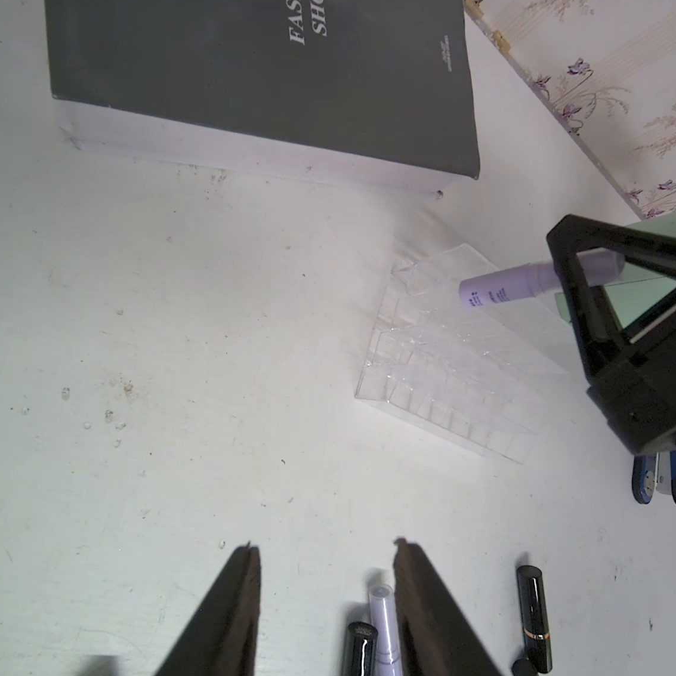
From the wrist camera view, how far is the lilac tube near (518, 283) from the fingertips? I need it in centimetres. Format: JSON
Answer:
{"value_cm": 18.4}
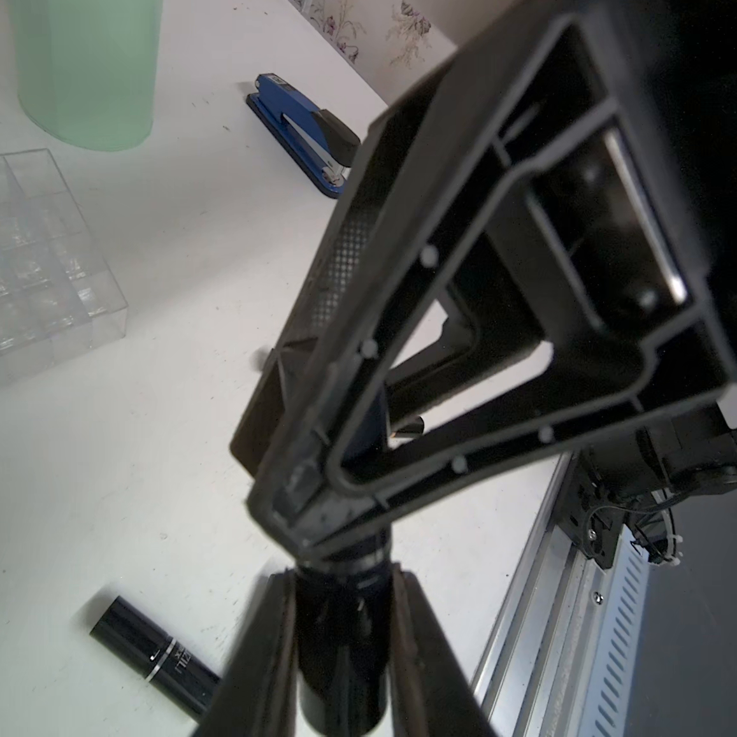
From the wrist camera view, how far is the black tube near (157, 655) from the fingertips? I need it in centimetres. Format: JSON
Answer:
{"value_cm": 18.9}
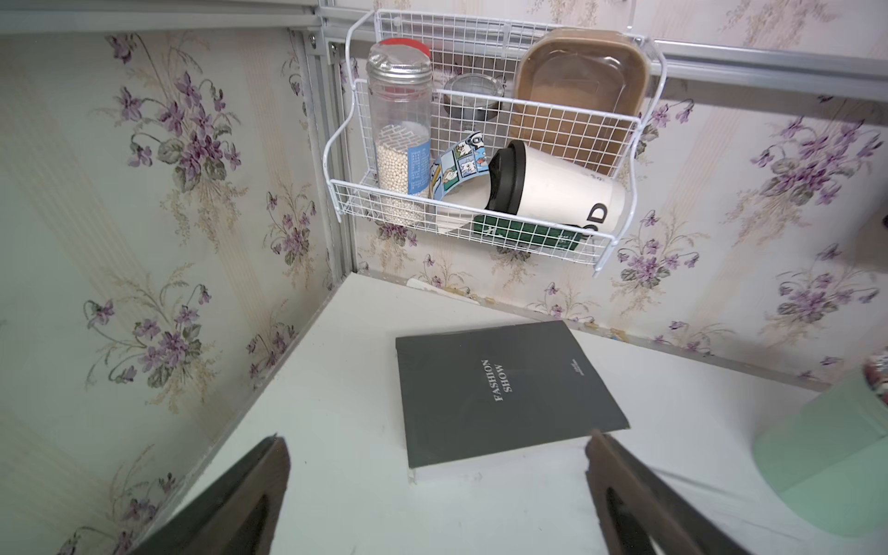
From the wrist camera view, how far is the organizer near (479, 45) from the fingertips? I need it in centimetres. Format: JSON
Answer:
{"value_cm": 41.8}
